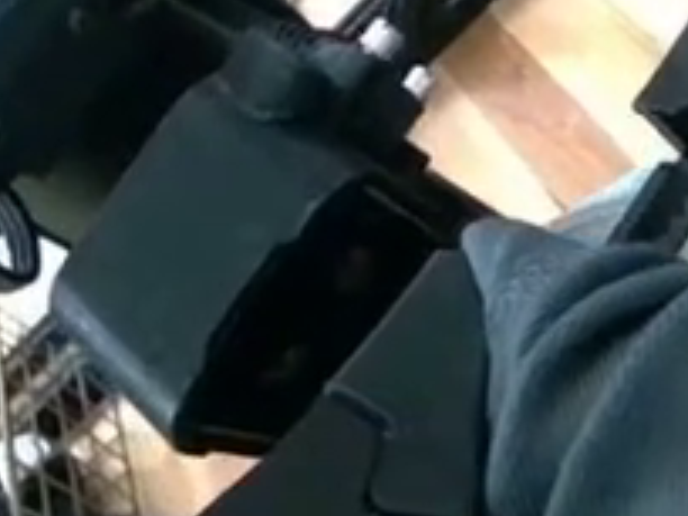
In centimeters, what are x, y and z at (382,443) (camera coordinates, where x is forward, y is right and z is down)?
(7.1, 0.3, 1.2)

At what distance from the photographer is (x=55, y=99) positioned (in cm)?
22.4

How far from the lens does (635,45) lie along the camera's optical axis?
57.9 centimetres

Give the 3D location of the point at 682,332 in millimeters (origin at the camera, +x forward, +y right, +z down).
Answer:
(79, 25, 5)

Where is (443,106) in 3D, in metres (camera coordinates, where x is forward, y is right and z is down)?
(0.658, 0.061, -0.093)

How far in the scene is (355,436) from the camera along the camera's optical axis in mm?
71

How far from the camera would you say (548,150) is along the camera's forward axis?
58.9 centimetres

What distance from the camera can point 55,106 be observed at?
224 millimetres

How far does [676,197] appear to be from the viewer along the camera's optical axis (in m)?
0.204

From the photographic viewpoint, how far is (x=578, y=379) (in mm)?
80

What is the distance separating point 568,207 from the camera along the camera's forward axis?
0.560 m

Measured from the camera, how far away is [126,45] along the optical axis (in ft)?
0.749
